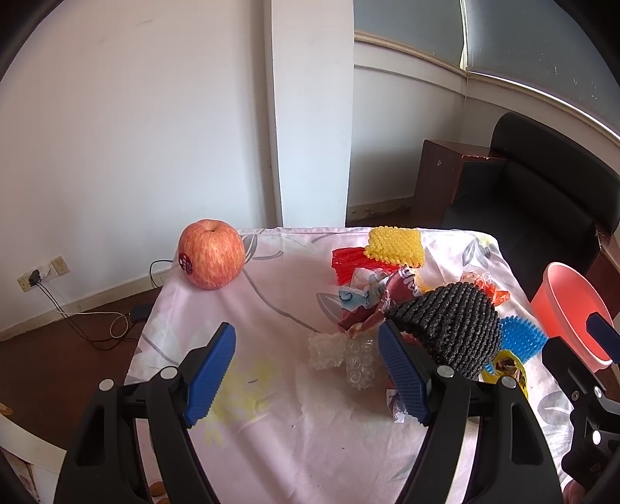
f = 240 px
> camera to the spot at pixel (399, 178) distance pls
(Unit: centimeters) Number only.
125.9
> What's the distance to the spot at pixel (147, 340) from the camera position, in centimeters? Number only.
20.5
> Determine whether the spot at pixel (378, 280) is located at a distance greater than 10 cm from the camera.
Yes
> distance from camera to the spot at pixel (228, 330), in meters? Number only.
0.105
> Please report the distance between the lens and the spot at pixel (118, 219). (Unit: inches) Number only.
27.0
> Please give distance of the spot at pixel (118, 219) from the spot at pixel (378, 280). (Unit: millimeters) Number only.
942
